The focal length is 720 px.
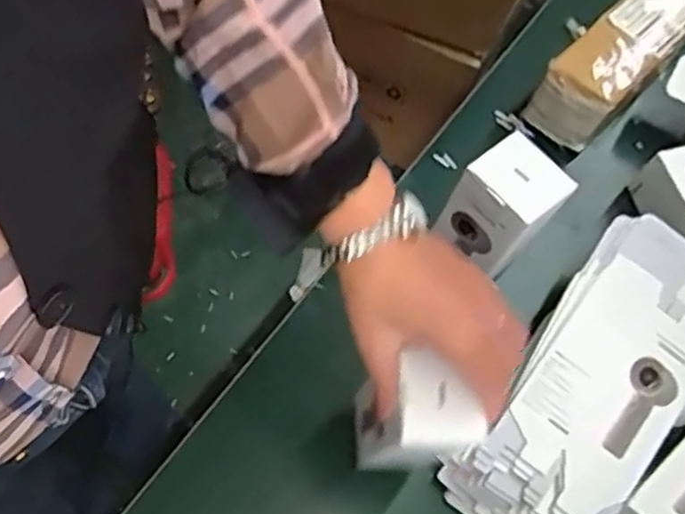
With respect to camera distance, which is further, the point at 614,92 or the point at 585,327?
the point at 614,92

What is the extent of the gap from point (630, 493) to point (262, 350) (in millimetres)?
345

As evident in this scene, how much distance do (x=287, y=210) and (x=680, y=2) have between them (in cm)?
56.2

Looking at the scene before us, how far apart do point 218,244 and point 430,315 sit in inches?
44.74

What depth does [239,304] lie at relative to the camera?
4.884ft

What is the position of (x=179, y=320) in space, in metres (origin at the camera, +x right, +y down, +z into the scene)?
(-0.351, 0.137, 1.468)

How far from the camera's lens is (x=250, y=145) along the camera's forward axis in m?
0.455

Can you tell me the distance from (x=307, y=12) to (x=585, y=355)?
41.3 centimetres

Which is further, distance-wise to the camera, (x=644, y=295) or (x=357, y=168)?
(x=644, y=295)

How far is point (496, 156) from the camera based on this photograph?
63.0 centimetres

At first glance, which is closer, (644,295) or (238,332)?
(644,295)

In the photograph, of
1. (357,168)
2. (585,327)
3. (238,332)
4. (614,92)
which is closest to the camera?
(357,168)

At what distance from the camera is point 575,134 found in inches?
32.81

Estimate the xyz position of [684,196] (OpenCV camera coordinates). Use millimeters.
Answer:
(317, -51, 793)

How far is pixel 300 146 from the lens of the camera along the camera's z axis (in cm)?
44.1

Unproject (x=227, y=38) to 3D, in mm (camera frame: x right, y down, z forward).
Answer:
(-68, -120, 414)

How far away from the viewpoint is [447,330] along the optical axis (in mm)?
481

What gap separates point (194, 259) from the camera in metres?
1.526

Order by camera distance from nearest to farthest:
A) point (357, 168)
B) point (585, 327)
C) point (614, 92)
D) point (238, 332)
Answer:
point (357, 168) → point (585, 327) → point (614, 92) → point (238, 332)

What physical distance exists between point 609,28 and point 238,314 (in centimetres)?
87.9

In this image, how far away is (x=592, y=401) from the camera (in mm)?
669

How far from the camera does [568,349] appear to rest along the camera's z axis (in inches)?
26.75

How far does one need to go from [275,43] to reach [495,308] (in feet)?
0.721
